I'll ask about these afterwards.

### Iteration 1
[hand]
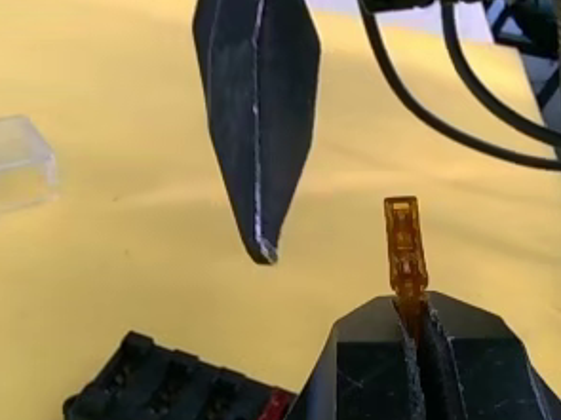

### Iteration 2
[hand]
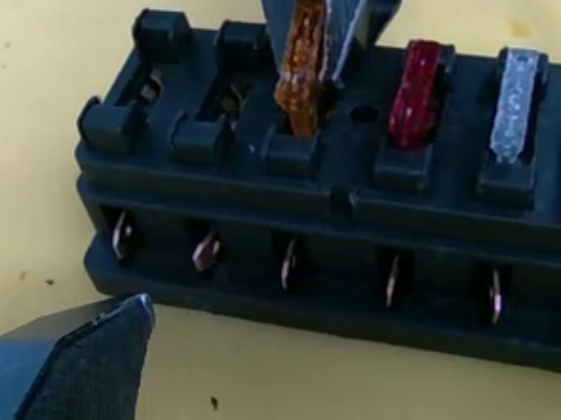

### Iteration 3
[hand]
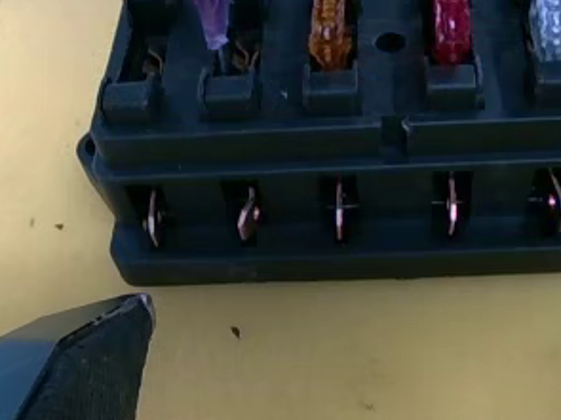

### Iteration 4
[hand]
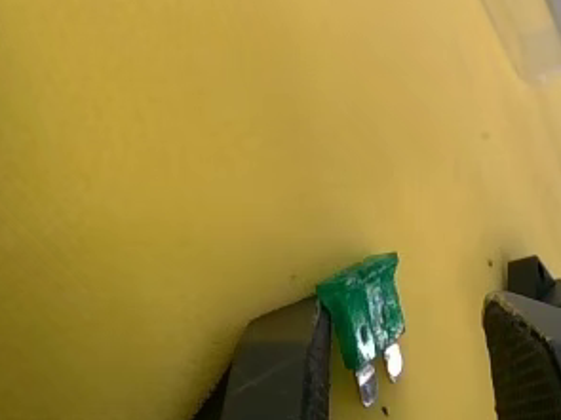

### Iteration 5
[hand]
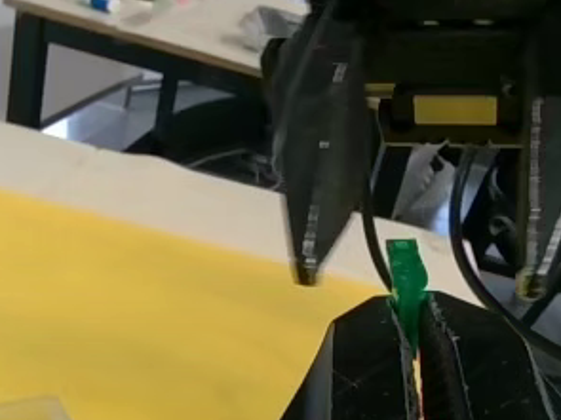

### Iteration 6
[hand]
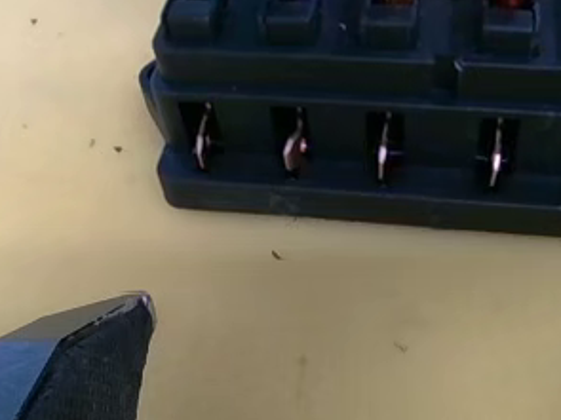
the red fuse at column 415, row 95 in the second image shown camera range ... 0.117 m.
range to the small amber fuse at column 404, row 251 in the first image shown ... 0.095 m.
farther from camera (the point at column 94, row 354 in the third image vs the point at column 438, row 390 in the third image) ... The point at column 438, row 390 in the third image.
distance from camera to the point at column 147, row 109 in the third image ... 0.111 m.
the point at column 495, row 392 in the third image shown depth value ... 0.111 m.
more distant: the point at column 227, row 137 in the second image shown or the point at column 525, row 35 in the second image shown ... The point at column 525, row 35 in the second image shown.
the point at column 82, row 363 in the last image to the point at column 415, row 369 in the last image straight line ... 0.052 m.
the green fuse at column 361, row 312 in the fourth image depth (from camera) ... 0.098 m.
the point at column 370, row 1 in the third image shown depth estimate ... 0.125 m.
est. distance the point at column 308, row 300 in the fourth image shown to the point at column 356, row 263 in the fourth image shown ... 0.020 m.
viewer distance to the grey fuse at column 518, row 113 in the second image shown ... 0.114 m.
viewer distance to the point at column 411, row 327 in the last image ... 0.115 m.
